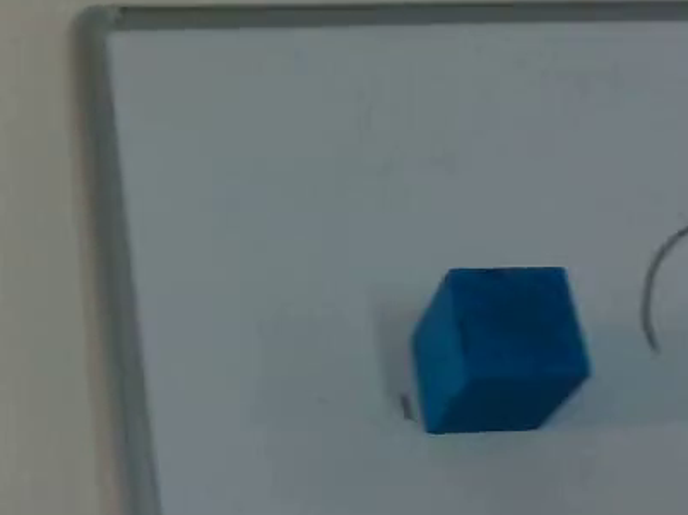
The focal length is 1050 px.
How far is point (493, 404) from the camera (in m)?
0.411
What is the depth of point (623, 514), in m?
0.424
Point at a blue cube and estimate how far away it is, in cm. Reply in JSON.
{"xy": [500, 351], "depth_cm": 39.8}
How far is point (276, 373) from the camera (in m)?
0.433
